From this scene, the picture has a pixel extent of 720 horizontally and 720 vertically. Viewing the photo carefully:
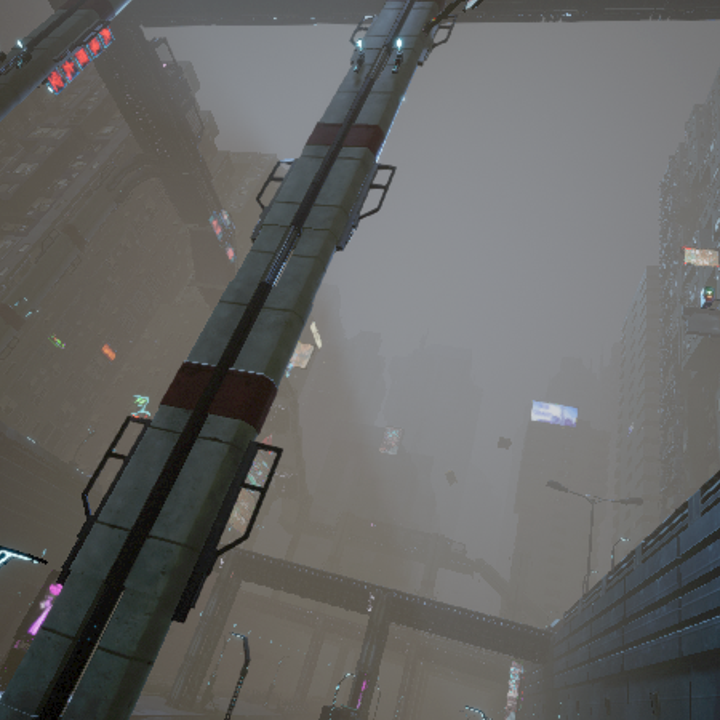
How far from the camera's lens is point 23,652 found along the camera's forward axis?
25169 millimetres

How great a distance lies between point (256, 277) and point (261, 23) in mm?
33220

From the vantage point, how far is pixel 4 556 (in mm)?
6842

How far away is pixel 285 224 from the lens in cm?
1356

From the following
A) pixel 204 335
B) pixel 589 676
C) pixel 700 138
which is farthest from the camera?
pixel 700 138

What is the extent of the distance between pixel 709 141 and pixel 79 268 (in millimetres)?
79318

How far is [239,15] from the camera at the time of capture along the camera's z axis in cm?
3698

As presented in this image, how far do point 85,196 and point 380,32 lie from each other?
4427cm

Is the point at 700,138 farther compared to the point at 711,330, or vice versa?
the point at 700,138

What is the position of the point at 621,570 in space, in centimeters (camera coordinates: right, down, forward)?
(1211, 977, 2267)

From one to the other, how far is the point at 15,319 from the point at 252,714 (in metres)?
41.5

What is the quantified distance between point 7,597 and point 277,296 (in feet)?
134

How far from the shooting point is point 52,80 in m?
24.4

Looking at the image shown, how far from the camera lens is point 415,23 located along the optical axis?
62.0ft

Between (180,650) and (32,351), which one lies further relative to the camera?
(180,650)

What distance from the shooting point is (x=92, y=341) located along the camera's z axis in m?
57.0

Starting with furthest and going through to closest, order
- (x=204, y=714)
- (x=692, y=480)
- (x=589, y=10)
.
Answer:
(x=692, y=480) > (x=204, y=714) > (x=589, y=10)

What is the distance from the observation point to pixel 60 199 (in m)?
51.8

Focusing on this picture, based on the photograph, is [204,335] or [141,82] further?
[141,82]

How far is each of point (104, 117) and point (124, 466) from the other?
2419 inches

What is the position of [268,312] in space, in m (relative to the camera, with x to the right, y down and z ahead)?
(-2.08, -1.04, 11.85)

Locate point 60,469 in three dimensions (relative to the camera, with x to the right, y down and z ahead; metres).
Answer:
(-24.22, 9.02, 42.09)

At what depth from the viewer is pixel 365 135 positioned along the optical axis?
15.3 metres
